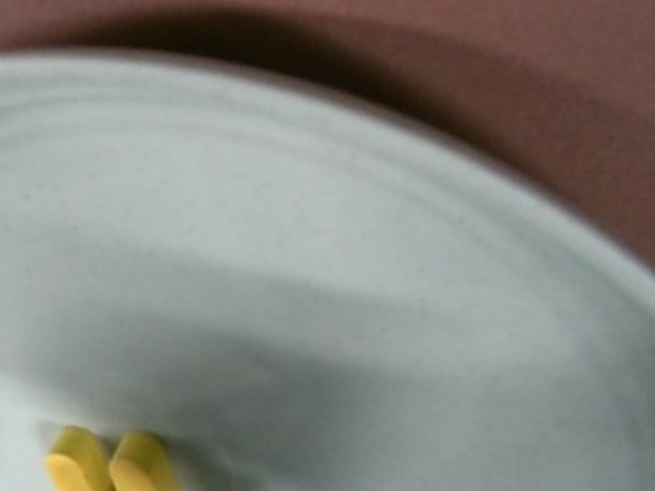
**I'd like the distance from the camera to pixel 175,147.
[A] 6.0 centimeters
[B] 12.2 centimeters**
B

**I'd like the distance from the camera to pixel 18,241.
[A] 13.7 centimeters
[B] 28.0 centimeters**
A

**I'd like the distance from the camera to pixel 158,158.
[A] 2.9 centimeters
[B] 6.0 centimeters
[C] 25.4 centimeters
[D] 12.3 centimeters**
D

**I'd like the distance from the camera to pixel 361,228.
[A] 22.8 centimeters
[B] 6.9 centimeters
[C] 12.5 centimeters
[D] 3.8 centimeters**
C

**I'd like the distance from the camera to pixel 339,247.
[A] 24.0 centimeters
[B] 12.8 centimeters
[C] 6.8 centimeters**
B

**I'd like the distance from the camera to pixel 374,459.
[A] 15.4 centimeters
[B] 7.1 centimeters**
A

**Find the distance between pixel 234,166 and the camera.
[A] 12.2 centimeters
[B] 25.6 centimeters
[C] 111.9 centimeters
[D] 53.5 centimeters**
A

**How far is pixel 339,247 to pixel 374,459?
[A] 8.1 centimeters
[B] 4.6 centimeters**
B

